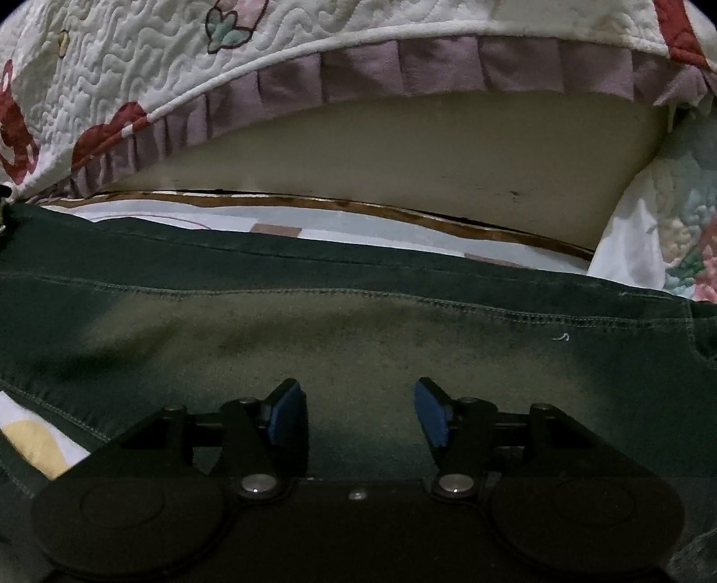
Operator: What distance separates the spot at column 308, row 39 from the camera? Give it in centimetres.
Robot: 18.9
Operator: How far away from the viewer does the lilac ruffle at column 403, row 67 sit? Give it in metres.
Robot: 0.189
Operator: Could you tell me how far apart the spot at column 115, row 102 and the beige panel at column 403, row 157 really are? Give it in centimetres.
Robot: 30.7
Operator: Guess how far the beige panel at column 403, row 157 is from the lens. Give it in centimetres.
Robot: 25.6
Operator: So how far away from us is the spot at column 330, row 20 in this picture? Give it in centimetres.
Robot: 17.5
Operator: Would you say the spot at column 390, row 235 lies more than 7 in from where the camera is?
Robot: Yes
